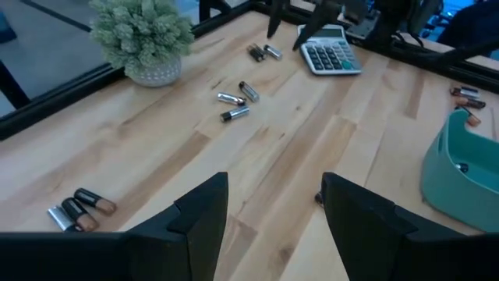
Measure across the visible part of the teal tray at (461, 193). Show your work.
Actual span: about 15.5 cm
Edge pixels: (459, 109), (459, 219)
Apparent span = 219 - 109 = 110 px
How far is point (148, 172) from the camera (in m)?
0.338
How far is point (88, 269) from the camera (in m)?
0.037
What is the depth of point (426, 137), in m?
0.438
